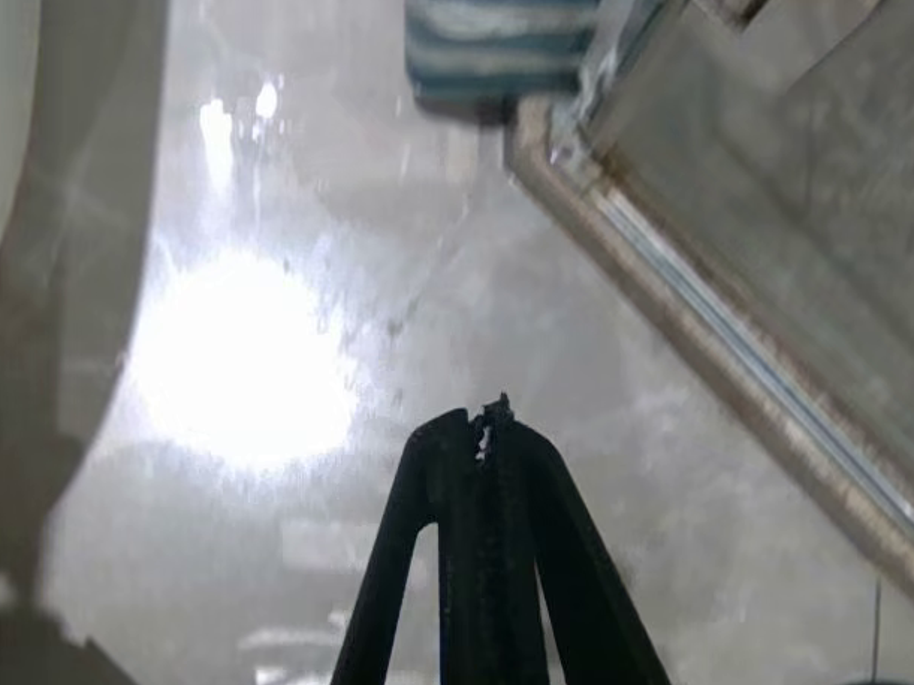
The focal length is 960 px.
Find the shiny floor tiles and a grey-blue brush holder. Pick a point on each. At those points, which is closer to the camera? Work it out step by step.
Shiny floor tiles: pixel (261, 373), depth ≈ 61.7 cm
Grey-blue brush holder: pixel (500, 33), depth ≈ 49.3 cm
Compare the depths: 49.3 < 61.7
Answer: grey-blue brush holder
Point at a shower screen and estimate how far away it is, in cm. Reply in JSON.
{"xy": [827, 444], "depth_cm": 57.9}
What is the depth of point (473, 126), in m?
0.620
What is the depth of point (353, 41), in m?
0.611
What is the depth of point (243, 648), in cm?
62.6
